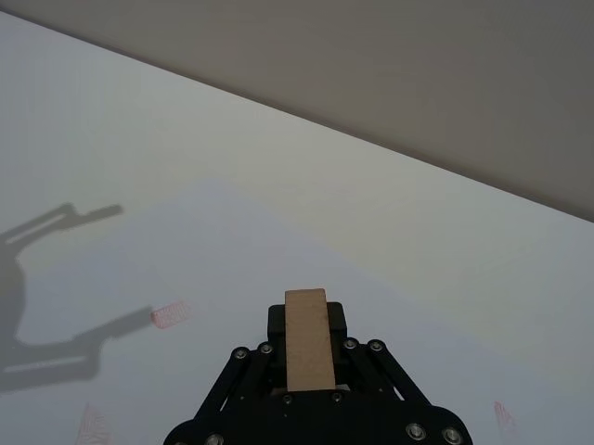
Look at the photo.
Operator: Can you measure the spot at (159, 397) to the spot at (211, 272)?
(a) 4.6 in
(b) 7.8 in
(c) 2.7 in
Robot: c
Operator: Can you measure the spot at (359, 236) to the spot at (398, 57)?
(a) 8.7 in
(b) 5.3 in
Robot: b
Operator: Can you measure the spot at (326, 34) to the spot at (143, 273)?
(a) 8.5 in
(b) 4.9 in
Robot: a
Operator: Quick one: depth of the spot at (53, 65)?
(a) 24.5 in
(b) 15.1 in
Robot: b
